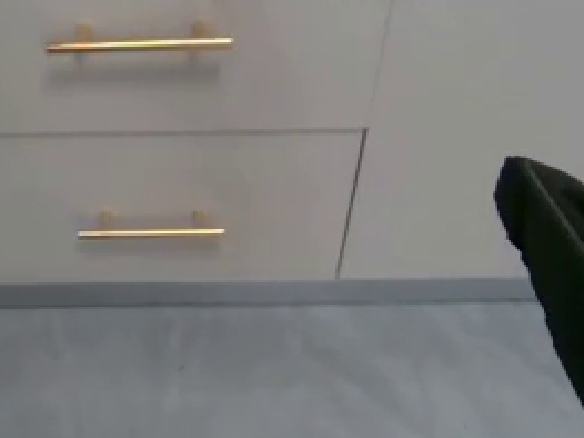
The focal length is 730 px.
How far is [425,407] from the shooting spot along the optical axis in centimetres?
80.5

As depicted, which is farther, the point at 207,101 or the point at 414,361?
the point at 414,361

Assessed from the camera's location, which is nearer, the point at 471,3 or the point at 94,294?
the point at 471,3

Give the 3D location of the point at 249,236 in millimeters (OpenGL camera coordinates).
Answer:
(-44, -18, -727)

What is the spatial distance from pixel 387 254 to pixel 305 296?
136 mm

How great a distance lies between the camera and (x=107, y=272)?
2.423ft

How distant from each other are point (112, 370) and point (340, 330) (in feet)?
0.857

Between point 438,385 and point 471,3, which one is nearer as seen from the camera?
point 471,3

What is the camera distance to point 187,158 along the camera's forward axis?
2.123 feet

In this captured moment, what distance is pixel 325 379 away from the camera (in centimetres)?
80.9

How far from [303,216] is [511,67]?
0.227m

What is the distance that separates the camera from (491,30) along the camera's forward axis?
1.975 ft

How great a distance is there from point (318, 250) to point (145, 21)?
309 millimetres

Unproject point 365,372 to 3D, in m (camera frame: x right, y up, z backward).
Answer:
(0.075, -0.167, -0.822)

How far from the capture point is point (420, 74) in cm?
62.1

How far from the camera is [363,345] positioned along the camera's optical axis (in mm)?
843

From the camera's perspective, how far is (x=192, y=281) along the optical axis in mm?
769

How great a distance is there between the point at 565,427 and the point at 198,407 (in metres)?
0.379

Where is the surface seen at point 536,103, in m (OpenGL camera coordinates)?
(0.205, 0.099, -0.661)

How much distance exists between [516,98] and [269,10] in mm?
235

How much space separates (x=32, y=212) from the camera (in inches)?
26.31
